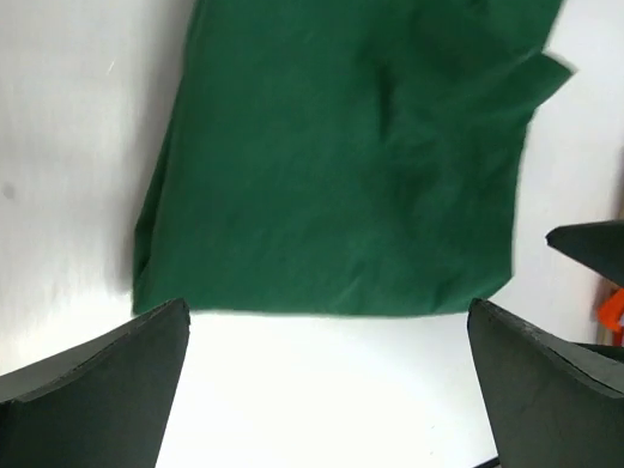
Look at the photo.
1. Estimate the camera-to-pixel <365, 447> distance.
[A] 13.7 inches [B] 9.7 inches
A
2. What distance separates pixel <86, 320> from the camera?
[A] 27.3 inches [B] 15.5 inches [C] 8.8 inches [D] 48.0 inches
C
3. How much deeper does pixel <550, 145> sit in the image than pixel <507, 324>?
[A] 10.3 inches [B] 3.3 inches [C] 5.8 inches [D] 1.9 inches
A
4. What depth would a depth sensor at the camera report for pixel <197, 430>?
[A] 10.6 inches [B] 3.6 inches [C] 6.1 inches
A
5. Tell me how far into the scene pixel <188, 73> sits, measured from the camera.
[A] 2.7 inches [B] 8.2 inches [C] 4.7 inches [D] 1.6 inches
B
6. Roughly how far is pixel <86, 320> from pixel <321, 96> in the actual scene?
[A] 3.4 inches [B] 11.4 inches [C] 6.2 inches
C
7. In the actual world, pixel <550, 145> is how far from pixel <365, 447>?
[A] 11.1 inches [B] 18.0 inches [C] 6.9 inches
A
